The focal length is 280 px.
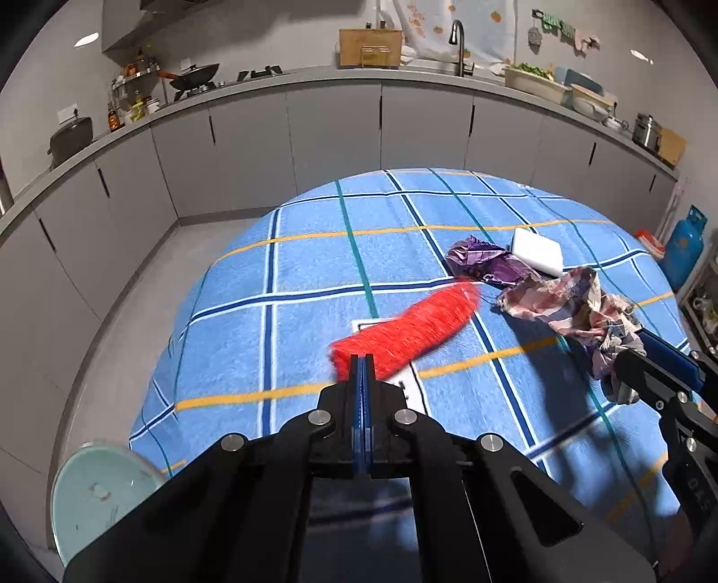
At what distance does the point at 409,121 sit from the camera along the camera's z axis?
1.07 metres

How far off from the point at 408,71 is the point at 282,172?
0.78 meters

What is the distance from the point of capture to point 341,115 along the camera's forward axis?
1.06 metres

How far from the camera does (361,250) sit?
25.7cm

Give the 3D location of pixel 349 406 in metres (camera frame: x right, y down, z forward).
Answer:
(-0.003, 0.037, 0.086)

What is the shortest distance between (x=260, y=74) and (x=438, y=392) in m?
1.61

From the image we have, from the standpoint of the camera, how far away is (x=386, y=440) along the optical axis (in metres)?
0.07

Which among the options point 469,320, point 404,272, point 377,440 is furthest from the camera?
point 404,272

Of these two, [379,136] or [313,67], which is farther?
[313,67]

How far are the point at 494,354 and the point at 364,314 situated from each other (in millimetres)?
102

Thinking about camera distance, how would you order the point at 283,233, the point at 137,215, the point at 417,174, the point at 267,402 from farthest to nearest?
the point at 137,215
the point at 417,174
the point at 283,233
the point at 267,402

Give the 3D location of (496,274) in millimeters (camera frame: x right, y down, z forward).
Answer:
(127, -19, 235)

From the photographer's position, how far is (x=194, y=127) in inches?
40.52

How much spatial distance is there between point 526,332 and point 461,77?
1238 mm

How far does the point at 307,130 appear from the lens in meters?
1.11

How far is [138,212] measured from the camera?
3.455 feet

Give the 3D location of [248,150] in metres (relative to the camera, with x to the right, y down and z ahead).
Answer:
(-0.552, -0.721, 1.162)

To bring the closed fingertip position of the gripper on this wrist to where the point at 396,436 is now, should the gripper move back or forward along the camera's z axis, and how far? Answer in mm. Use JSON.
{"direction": "back", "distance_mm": 56}

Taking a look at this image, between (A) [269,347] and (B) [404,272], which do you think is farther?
(B) [404,272]

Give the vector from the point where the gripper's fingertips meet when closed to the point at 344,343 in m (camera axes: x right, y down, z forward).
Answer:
(-0.008, -0.007, 0.025)

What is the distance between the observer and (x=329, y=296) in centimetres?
21.5

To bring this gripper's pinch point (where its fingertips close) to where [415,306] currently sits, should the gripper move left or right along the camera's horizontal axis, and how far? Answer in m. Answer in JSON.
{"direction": "right", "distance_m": 0.037}

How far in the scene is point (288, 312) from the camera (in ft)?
0.66

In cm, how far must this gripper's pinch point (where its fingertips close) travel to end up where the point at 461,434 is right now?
7.9

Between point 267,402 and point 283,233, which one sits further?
point 283,233

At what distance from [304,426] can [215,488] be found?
0.03m

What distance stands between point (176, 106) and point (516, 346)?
1607mm
